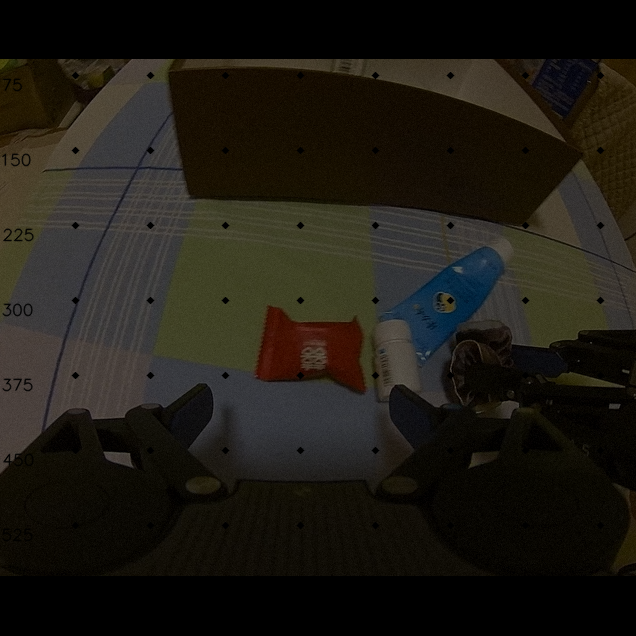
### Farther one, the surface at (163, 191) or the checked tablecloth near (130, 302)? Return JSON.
{"result": "surface at (163, 191)"}

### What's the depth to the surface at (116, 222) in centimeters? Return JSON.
{"result_cm": 23.2}

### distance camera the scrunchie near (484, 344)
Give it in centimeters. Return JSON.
{"result_cm": 19.5}

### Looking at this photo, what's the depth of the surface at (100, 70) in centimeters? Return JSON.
{"result_cm": 59.4}

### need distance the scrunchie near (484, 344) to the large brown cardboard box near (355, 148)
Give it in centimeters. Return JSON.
{"result_cm": 16.0}

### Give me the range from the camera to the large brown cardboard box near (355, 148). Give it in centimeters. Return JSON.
{"result_cm": 21.7}

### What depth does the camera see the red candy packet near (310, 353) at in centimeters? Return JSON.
{"result_cm": 19.3}

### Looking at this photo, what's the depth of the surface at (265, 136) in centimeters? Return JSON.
{"result_cm": 20.2}

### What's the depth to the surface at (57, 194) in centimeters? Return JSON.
{"result_cm": 23.4}

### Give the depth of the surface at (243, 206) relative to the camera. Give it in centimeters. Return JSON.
{"result_cm": 25.6}

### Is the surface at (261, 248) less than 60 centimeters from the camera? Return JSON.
{"result": true}

